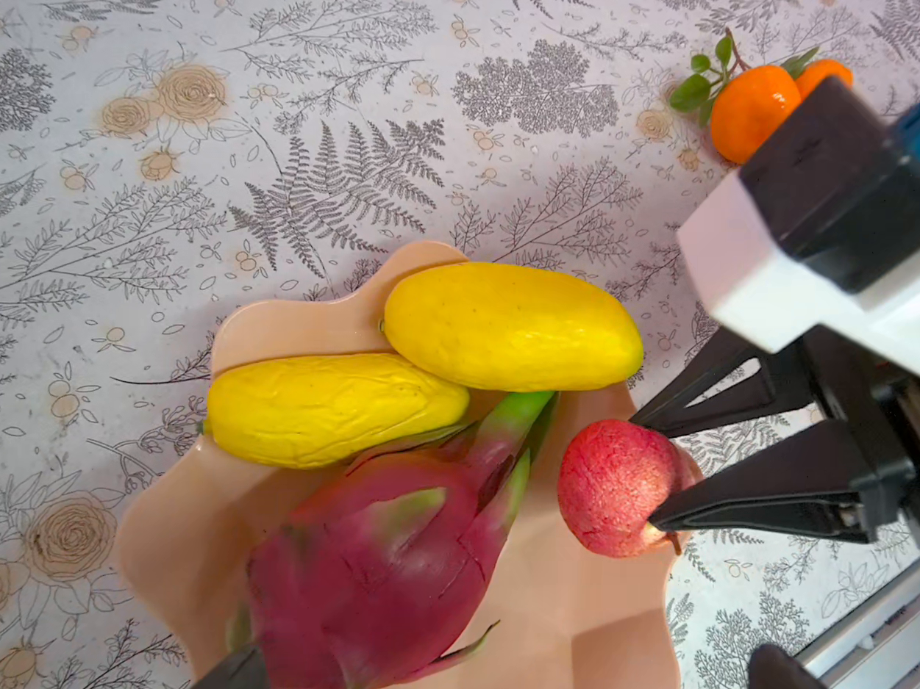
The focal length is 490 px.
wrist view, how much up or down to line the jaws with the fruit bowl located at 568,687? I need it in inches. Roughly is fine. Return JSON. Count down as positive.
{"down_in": 6}

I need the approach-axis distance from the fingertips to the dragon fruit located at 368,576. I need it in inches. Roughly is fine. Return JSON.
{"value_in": 3}

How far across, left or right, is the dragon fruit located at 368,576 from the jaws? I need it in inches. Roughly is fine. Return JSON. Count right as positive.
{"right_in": -2}

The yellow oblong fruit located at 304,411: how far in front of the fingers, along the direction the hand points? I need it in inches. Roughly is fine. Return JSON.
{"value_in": 5}

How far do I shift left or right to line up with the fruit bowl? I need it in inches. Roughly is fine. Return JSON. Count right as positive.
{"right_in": 1}

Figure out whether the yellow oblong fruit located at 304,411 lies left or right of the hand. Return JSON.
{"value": "left"}

